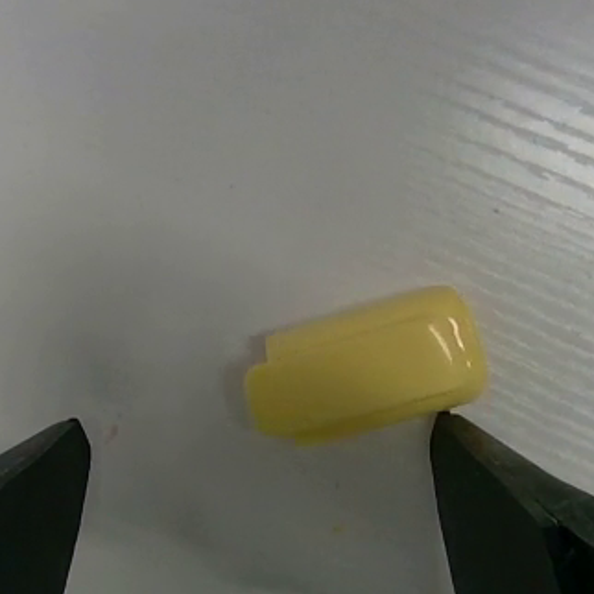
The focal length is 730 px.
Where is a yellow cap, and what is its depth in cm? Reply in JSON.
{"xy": [364, 364], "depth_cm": 13.9}
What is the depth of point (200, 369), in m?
0.157
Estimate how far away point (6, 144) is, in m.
0.159
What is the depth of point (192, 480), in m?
0.159
